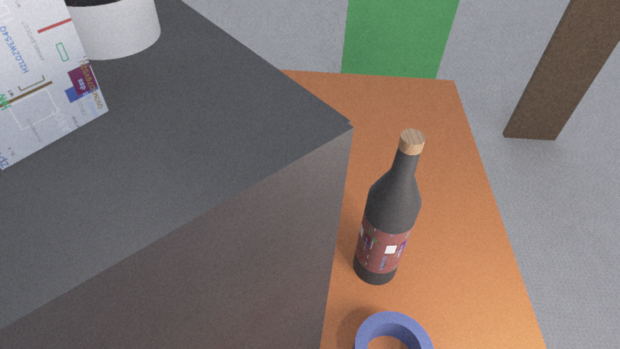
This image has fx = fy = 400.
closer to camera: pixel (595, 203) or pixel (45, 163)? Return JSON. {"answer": "pixel (45, 163)"}
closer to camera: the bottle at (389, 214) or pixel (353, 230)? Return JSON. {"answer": "bottle at (389, 214)"}
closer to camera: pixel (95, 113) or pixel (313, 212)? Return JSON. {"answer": "pixel (95, 113)"}
